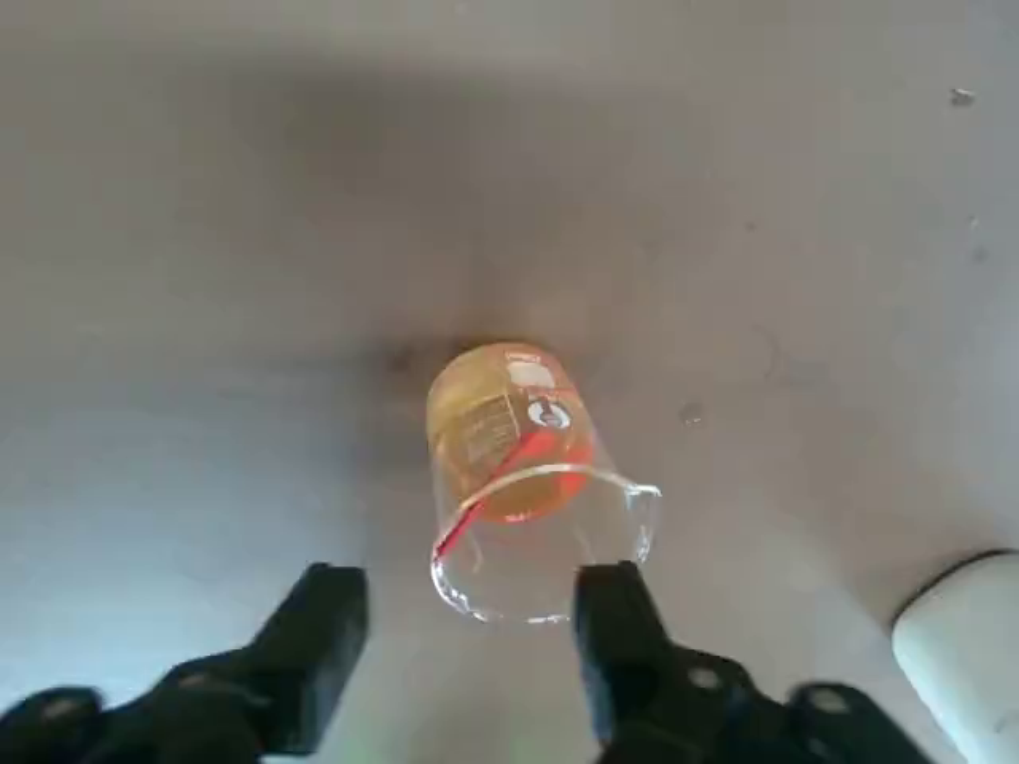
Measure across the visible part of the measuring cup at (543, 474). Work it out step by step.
True size: about 10.9 cm
Edge pixels: (540, 350), (548, 619)
Apparent size = sqrt((548 - 540)^2 + (619 - 350)^2) = 269 px
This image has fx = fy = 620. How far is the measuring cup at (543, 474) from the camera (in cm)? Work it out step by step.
Distance = focal length * true size / apparent size = 620 * 10.9 / 269 = 25.1 cm
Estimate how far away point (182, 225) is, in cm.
22.6
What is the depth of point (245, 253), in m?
0.23
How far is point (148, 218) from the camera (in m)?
0.22
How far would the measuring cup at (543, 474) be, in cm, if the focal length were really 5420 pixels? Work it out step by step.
Distance = focal length * true size / apparent size = 5420 * 10.9 / 269 = 219.6 cm
